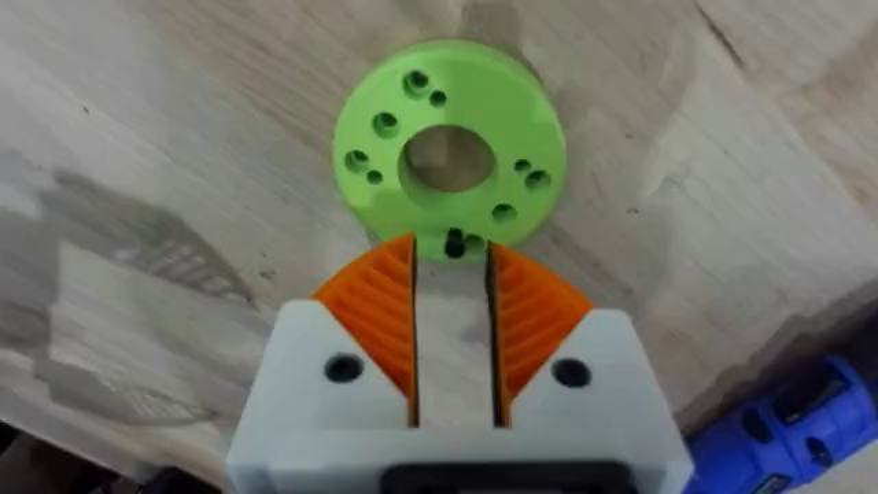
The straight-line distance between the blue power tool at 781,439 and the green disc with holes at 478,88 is 21.9 cm.
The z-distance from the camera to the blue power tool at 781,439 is 23.7 cm.
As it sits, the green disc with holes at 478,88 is 2.7 cm tall.
